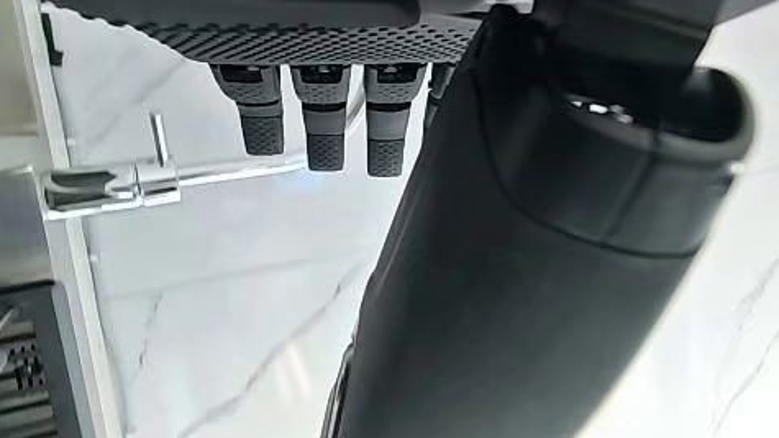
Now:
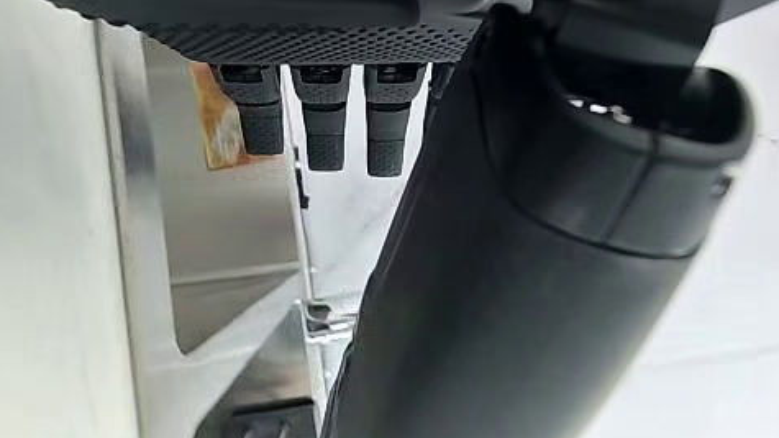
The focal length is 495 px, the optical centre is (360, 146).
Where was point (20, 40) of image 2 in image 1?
out of view
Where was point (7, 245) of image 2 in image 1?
out of view
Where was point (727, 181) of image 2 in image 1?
on the gripper
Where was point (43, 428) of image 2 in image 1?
out of view
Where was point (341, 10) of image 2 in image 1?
on the gripper
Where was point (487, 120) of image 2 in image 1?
on the gripper
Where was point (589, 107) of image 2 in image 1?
on the gripper
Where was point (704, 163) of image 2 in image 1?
on the gripper
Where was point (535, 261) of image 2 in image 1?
on the gripper
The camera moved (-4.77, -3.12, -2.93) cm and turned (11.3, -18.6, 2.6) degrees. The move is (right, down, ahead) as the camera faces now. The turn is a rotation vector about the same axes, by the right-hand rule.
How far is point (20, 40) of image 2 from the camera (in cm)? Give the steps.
In image 1: out of view, so can't triangulate
Depth ~ 11.7 cm
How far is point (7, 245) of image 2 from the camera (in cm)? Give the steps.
In image 1: out of view, so can't triangulate
Depth ~ 10.5 cm
